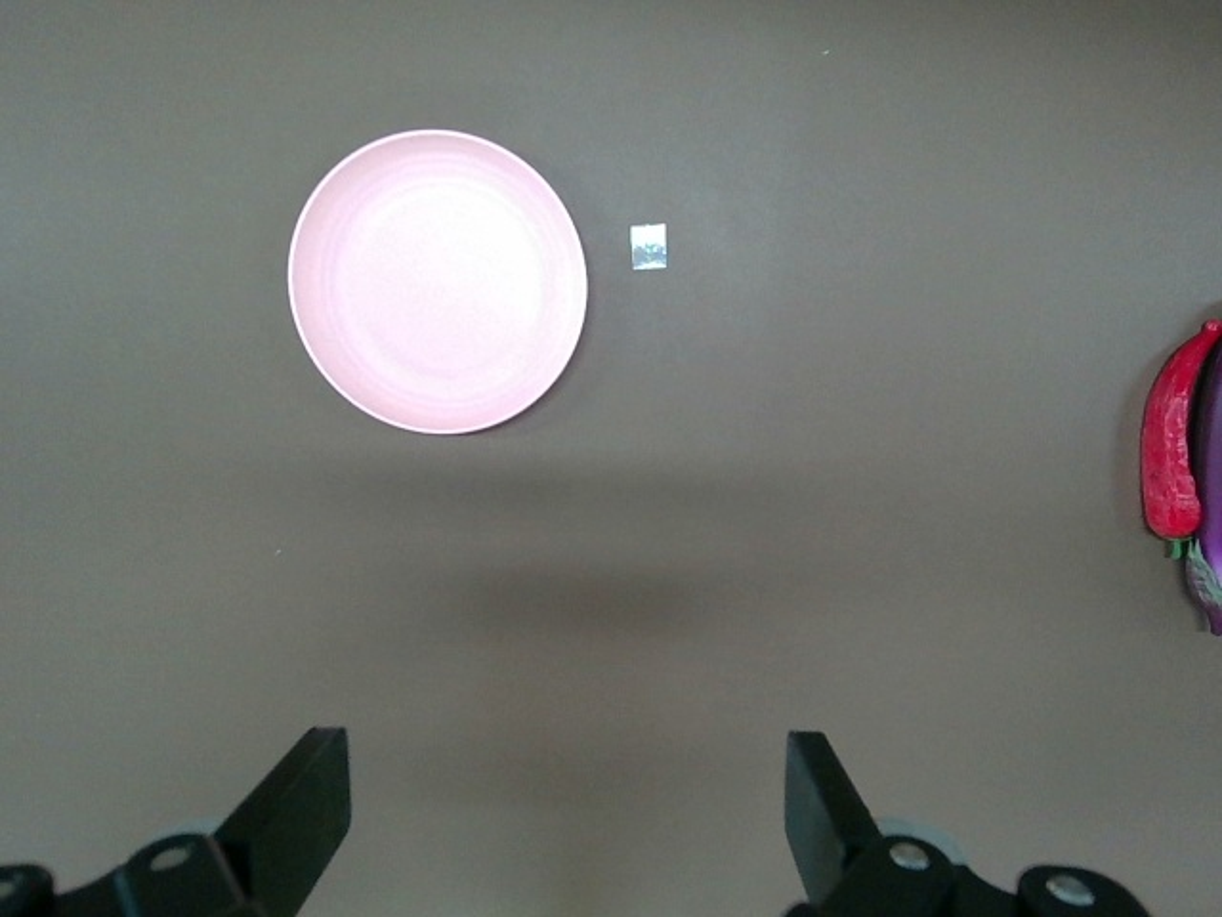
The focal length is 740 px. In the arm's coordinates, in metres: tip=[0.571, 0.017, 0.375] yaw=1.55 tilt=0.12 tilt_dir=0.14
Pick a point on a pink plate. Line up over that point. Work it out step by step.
Pink plate: at (440, 266)
Where the gripper would land: (593, 447)
Gap right in the image ~ -0.103 m
Gap up in the image ~ 0.129 m
Image right, in the arm's axes = (cos(yaw), sin(yaw)) = (cos(1.55), sin(1.55)) = (0.021, 1.000)
Image up, in the arm's axes = (-sin(yaw), cos(yaw)) = (-1.000, 0.021)
Move = gap right * image right + gap up * image up = -0.103 * (0.021, 1.000) + 0.129 * (-1.000, 0.021) = (-0.131, -0.100) m
New position = tip + move = (0.571, 0.017) + (-0.131, -0.100) = (0.440, -0.083) m
Length of the move = sqrt((-0.131)**2 + (-0.100)**2) = 0.165 m
Already lined up (within 0.02 m)? 0.165 >= 0.02, so no
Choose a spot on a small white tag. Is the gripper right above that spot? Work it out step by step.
Small white tag: at (646, 237)
Where the gripper would land: (593, 447)
Gap right in the image ~ 0.040 m
Gap up in the image ~ 0.146 m
Image right, in the arm's axes = (cos(yaw), sin(yaw)) = (cos(1.55), sin(1.55)) = (0.021, 1.000)
Image up, in the arm's axes = (-sin(yaw), cos(yaw)) = (-1.000, 0.021)
Move = gap right * image right + gap up * image up = 0.040 * (0.021, 1.000) + 0.146 * (-1.000, 0.021) = (-0.145, 0.043) m
New position = tip + move = (0.571, 0.017) + (-0.145, 0.043) = (0.426, 0.060) m
Length of the move = sqrt((-0.145)**2 + 0.043**2) = 0.151 m
Lined up (within 0.02 m)? 0.151 >= 0.02, so no
